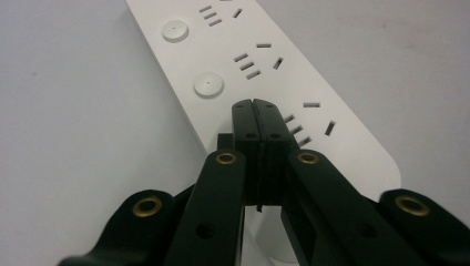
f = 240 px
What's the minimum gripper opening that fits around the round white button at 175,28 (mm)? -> 14 millimeters, roughly.
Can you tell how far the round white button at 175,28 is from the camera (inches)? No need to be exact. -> 5 inches.
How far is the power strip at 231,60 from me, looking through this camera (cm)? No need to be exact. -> I'd estimate 13 centimeters.
